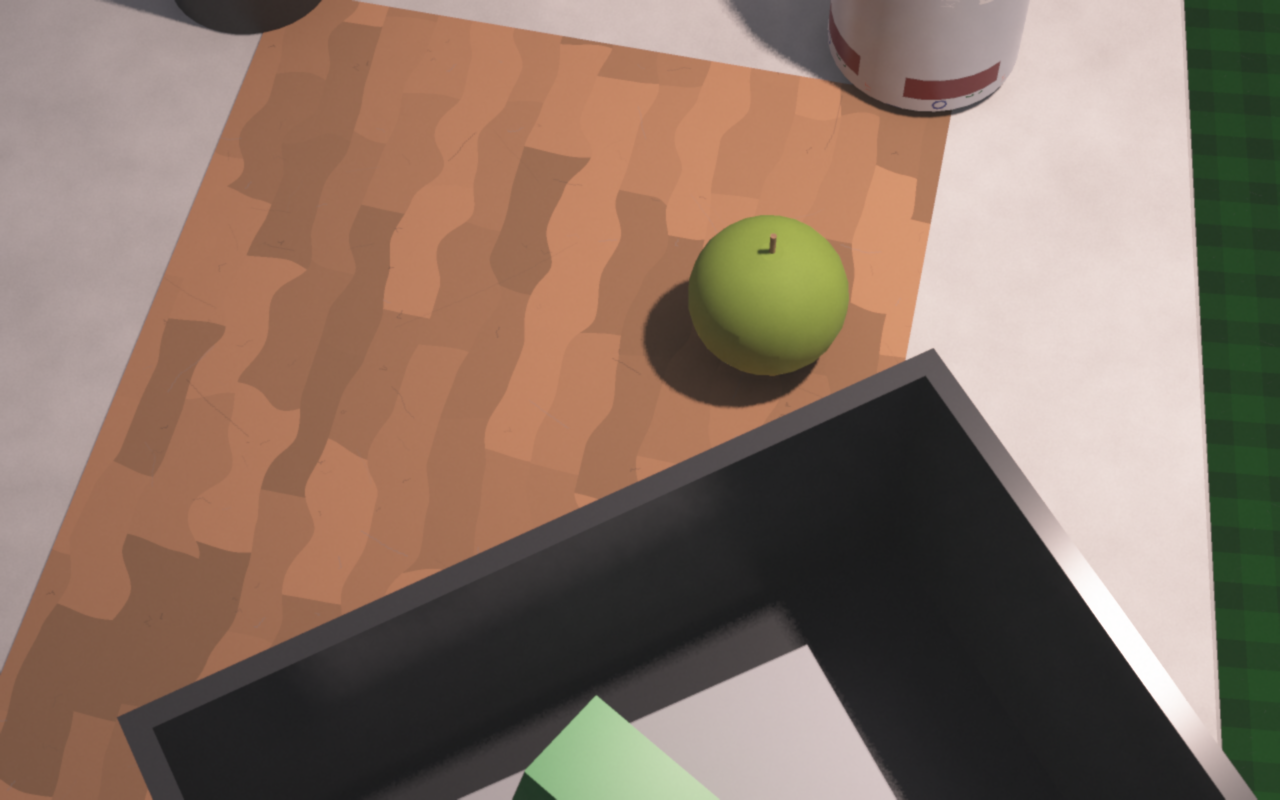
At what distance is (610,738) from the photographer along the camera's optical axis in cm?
72.0

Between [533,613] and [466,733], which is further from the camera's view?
[466,733]

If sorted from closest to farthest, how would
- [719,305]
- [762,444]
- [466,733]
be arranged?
[762,444], [466,733], [719,305]

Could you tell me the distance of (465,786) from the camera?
0.814m

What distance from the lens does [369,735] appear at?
779 mm

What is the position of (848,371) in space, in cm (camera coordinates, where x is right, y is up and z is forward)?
(8.5, 1.2, 91.5)

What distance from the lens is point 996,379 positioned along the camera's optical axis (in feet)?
2.999

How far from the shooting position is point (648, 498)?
0.744 meters

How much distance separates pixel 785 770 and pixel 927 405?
5.41 inches

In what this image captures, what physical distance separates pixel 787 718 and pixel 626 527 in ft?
0.335

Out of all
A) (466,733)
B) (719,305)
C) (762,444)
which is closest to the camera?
(762,444)

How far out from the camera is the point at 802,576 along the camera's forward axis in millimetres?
855

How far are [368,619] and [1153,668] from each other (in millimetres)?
251

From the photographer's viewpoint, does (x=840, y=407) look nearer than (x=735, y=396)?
Yes

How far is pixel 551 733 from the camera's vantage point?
0.825 m

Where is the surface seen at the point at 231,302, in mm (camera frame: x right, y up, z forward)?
(-170, 41, 932)

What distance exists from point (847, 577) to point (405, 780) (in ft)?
0.607

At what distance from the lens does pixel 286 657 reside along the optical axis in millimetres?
712

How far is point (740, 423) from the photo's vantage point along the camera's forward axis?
901 mm

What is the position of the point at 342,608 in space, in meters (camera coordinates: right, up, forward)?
(-0.114, -0.080, 0.856)

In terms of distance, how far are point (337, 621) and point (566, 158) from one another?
0.316 meters

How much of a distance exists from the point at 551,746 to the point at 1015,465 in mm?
182

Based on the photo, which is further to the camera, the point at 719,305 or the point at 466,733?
the point at 719,305
